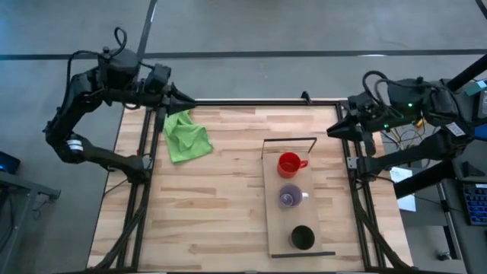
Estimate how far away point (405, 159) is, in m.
0.788
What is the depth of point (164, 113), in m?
0.543
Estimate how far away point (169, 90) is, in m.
0.612
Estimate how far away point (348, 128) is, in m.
0.599
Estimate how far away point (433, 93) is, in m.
0.538
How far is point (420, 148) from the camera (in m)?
0.756
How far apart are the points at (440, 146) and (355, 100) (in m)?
0.356
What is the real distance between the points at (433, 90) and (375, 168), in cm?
39.8
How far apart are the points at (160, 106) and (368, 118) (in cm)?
47.0
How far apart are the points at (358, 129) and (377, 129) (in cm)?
4.1
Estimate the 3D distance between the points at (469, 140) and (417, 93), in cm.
30.0
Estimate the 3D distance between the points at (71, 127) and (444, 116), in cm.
85.6
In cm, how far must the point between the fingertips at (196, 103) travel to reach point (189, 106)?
2.4
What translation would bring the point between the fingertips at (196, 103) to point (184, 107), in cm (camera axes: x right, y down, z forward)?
-2.8, 1.2, -1.7
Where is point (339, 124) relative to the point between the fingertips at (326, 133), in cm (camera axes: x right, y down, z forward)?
2.9, -2.4, -1.4
